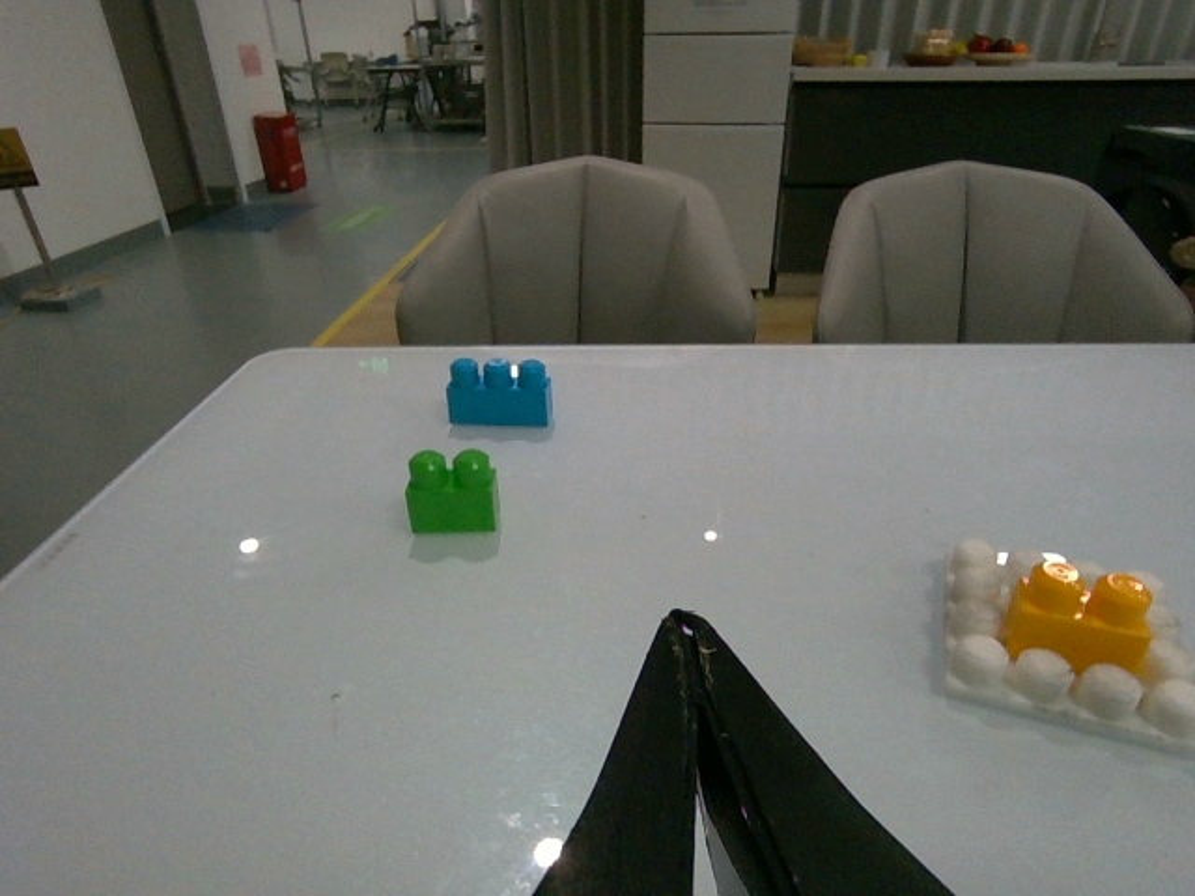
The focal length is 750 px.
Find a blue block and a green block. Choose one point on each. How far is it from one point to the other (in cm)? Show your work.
Blue block: at (495, 400), depth ~ 69.2 cm
Green block: at (454, 499), depth ~ 53.8 cm
Offset across the image ~ 8.4 cm
Depth offset = 69.2 - 53.8 = 15.4 cm
Total distance = sqrt(offset across the image**2 + depth offset**2) = sqrt(8.4**2 + 15.4**2) = 17.5 cm
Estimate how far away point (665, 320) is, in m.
1.020
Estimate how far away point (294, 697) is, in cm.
42.6
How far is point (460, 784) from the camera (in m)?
0.372
